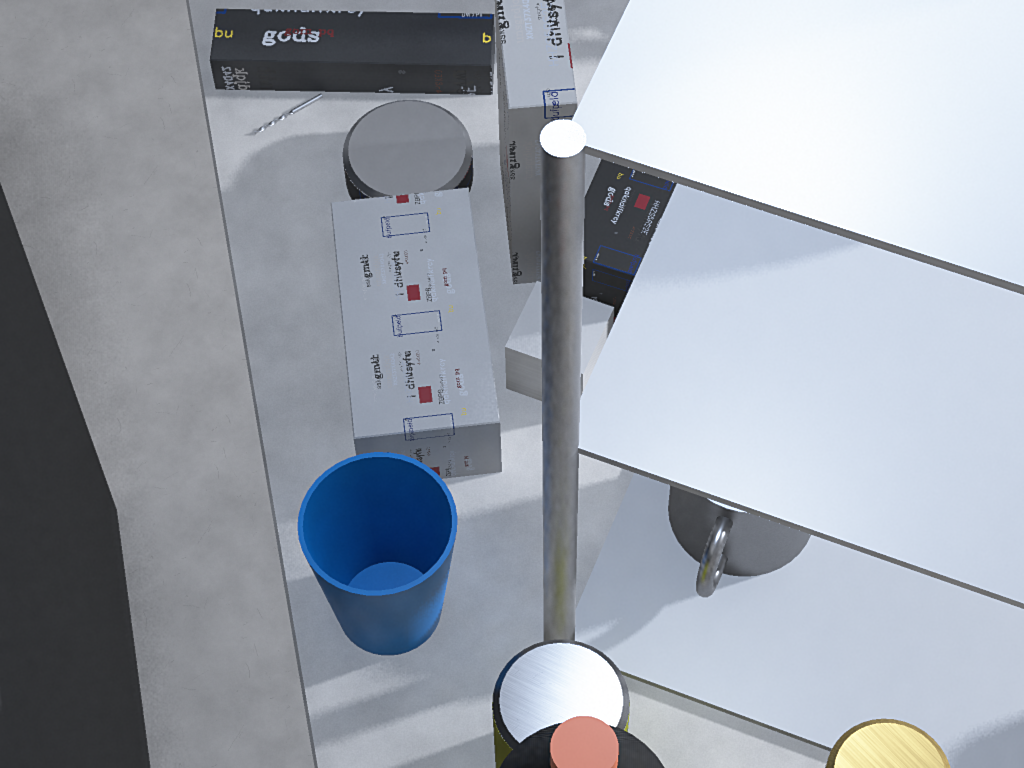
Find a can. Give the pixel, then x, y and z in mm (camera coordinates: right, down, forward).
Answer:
[555, 691], at (23, 165, 1250)

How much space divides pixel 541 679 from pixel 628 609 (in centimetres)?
14.6

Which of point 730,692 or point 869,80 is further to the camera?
point 730,692

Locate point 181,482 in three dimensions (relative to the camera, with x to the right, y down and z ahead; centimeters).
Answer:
(-35.5, 10.6, 250.3)

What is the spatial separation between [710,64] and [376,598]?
440 millimetres

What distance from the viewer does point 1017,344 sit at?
1.180 m

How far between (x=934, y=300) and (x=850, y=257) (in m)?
0.049

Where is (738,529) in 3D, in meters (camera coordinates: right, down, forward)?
(0.131, 0.084, 1.344)

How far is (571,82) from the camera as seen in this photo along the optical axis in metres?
1.354

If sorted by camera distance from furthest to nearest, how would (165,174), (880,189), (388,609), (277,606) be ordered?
1. (165,174)
2. (277,606)
3. (388,609)
4. (880,189)

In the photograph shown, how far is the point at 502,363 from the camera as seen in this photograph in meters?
1.481

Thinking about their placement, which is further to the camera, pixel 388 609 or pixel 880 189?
pixel 388 609

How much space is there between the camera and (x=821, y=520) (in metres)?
1.132

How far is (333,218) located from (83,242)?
125.9 cm

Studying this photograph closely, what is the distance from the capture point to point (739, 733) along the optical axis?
1.354m

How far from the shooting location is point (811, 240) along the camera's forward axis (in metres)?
1.213

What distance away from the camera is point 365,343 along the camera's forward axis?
1414 mm

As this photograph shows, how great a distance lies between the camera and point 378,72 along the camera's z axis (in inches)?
61.76
